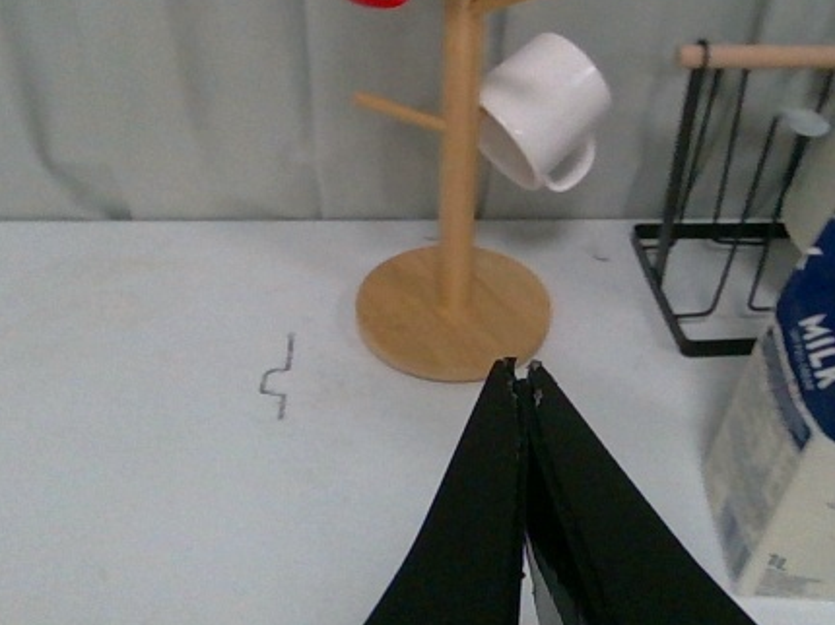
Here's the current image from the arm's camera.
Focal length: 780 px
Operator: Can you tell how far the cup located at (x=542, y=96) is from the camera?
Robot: 17.0 in.
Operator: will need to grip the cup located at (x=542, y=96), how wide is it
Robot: 3.5 in.
